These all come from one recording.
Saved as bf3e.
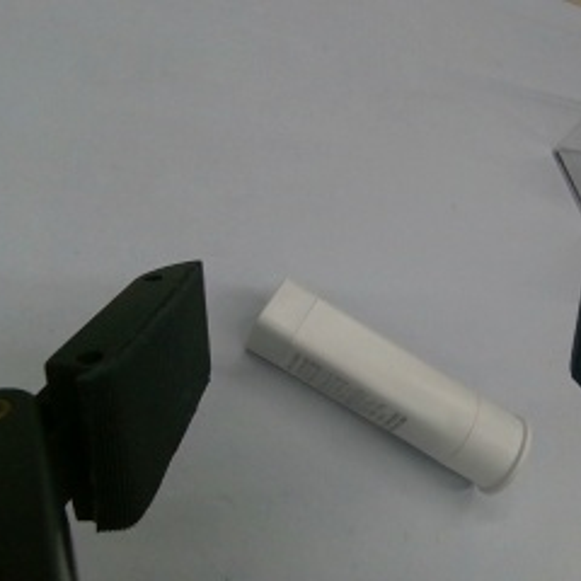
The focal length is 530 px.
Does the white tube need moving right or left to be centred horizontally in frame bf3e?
left
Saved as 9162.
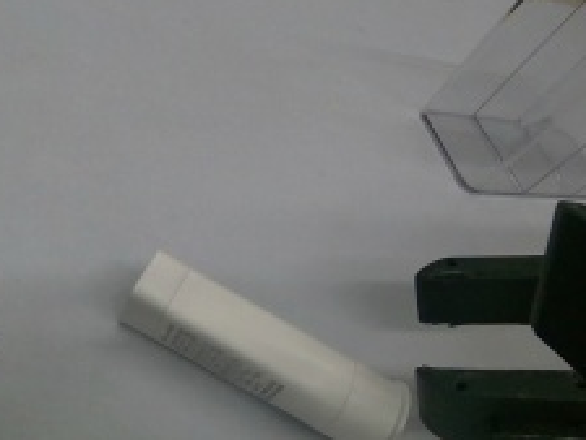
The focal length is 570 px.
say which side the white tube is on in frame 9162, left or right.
left
